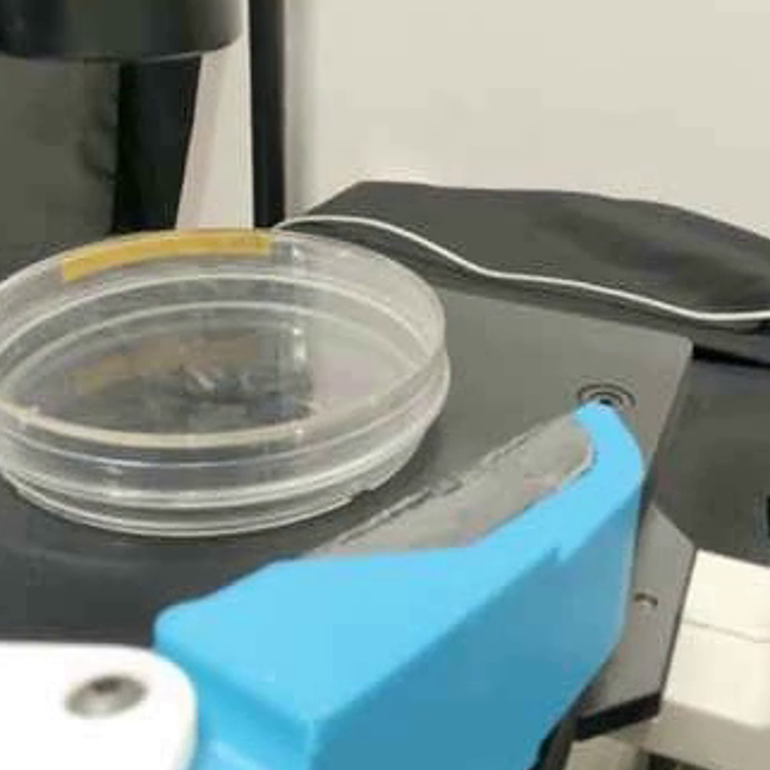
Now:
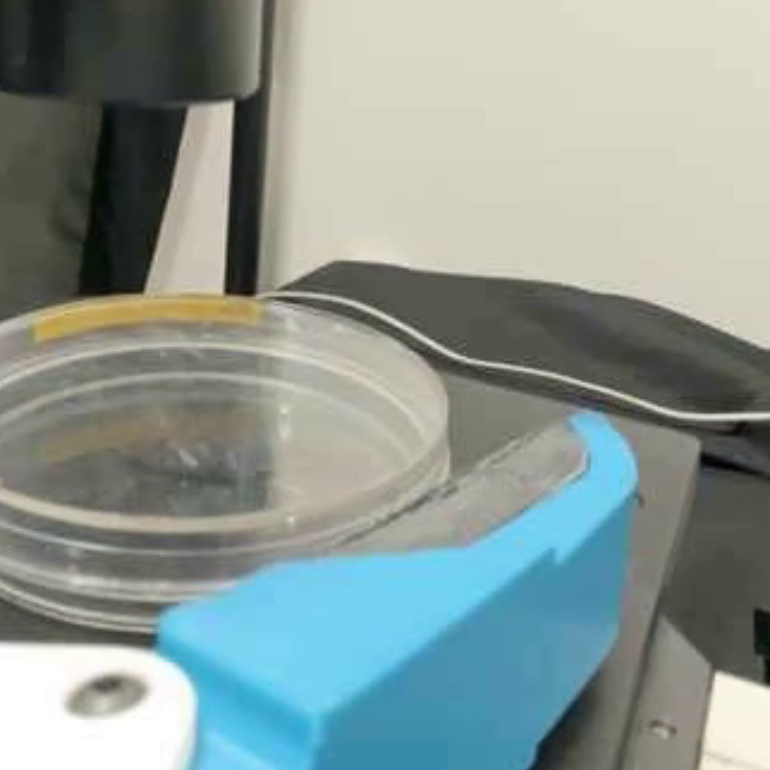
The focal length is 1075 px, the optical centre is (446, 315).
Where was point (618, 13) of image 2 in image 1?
[636, 59]
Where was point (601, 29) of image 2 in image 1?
[621, 76]
